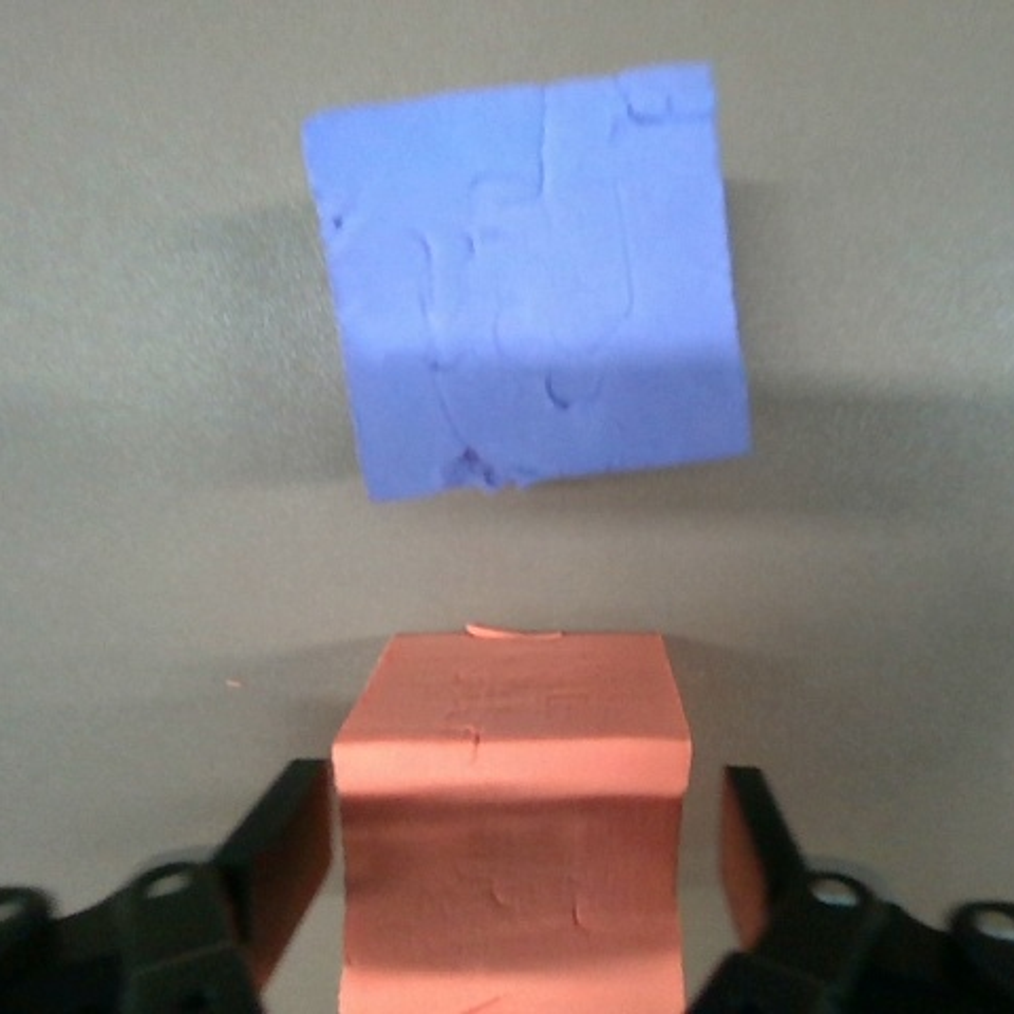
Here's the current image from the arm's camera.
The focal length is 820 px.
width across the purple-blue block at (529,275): 6 centimeters
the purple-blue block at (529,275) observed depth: 12 centimeters
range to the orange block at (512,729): 14 centimeters
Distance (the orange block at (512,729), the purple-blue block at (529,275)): 8 centimeters
